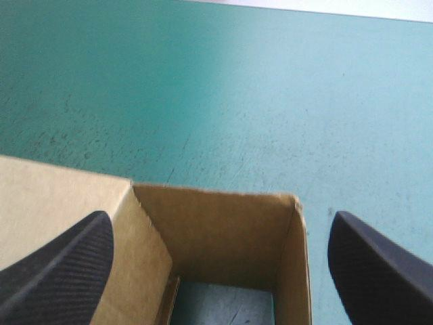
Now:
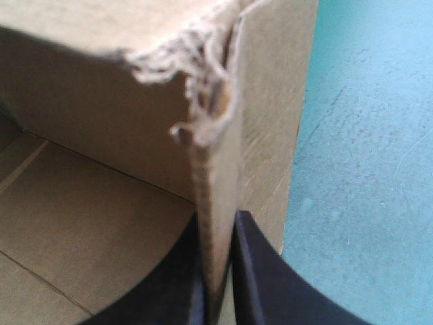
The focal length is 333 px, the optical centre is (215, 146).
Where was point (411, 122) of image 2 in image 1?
[230, 150]
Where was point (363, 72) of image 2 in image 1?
[199, 110]
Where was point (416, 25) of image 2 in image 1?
[237, 58]
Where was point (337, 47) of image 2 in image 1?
[180, 88]
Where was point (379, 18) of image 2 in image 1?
[210, 54]
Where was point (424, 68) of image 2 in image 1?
[241, 100]
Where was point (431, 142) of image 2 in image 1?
[242, 165]
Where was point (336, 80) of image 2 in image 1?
[180, 120]
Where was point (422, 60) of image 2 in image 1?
[240, 93]
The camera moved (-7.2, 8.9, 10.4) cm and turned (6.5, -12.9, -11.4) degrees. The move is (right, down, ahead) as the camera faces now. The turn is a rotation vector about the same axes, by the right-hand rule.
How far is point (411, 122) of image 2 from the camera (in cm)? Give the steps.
Match in image 1: (230, 150)
Lens distortion: small
With the camera's turn undone = (230, 150) rotated by (-6.5, 12.9, 11.4) degrees = (302, 199)
Parallax in x = 302 - 411 = -109 px
Pixels from centre = 302 - 215 = 87 px
Depth = (focal length × move right - pixels from centre × move ahead) / parallax = (333 × (-7.2) - 87 × 10.4) / (-109) = (-2397.6 - 904.8) / (-109) = -3302.4 / (-109) = 30.3 cm
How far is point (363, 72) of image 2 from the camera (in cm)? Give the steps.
Match in image 1: (199, 110)
Lens distortion: small
With the camera's turn undone = (199, 110) rotated by (-6.5, 12.9, 11.4) degrees = (278, 153)
Parallax in x = 278 - 363 = -85 px
Pixels from centre = 278 - 215 = 63 px
Depth = (focal length × move right - pixels from centre × move ahead) / parallax = (333 × (-7.2) - 63 × 10.4) / (-85) = (-2397.6 - 655.2) / (-85) = -3052.8 / (-85) = 35.9 cm
